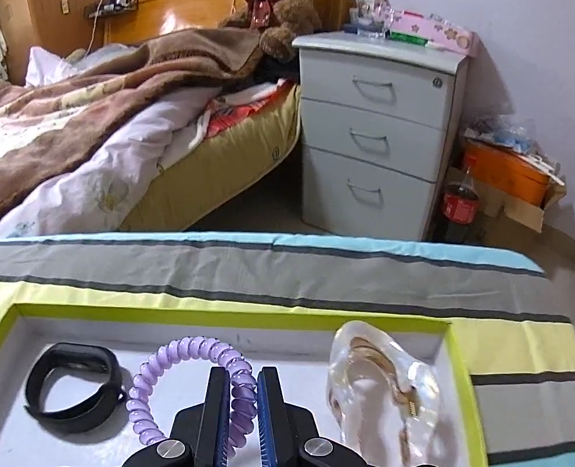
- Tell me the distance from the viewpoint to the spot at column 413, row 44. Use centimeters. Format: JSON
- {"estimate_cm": 83.6}
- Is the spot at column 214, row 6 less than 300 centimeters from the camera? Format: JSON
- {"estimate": true}
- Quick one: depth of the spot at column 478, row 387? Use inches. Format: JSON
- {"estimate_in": 7.0}
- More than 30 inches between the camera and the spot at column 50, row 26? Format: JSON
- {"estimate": true}
